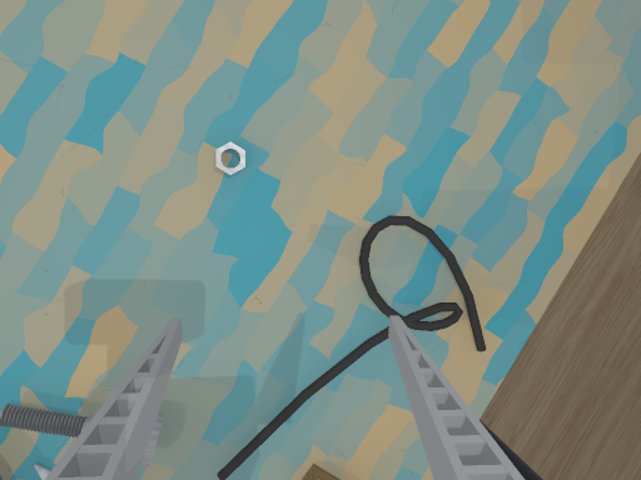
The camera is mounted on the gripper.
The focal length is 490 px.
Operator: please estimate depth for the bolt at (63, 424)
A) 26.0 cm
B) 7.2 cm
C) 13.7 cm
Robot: A
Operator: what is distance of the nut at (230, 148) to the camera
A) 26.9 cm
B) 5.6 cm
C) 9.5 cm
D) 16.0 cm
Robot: A
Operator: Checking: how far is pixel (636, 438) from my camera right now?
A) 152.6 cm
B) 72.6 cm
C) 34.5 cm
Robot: A
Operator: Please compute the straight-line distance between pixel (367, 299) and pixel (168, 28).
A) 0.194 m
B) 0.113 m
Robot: A
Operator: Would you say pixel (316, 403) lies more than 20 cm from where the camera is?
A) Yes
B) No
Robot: A
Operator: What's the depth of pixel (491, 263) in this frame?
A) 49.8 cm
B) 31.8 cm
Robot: B
